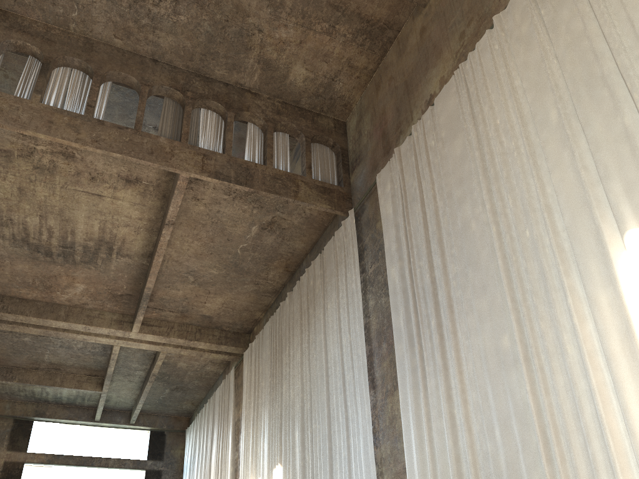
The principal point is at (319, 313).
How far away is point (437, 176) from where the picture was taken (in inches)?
333

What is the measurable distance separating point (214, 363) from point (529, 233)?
14932mm

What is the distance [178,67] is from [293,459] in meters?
8.69

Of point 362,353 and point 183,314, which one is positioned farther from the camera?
point 183,314

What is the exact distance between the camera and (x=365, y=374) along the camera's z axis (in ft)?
31.4

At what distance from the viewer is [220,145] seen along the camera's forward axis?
11.4 metres

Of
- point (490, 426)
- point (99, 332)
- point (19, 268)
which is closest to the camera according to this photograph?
point (490, 426)

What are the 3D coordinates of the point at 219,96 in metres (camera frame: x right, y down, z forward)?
(-2.12, -4.58, 11.59)

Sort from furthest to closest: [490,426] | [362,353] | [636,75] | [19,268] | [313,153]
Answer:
[19,268] > [313,153] > [362,353] > [490,426] > [636,75]

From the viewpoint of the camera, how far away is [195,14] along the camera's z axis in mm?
10515

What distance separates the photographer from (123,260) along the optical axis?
13.8 metres

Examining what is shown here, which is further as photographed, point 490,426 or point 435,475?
point 435,475

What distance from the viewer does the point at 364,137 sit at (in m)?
11.8

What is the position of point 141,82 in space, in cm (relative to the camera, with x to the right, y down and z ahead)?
(-354, -460, 1089)

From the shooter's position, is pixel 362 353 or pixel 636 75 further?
pixel 362 353

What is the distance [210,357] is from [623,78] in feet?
47.7

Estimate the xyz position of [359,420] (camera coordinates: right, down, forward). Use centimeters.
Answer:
(69, 184, 944)

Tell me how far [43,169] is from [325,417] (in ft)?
24.5

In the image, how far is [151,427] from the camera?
79.3ft

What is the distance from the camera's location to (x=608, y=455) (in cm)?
491

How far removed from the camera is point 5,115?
366 inches

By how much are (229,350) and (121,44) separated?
932 cm

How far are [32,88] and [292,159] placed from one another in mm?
7724
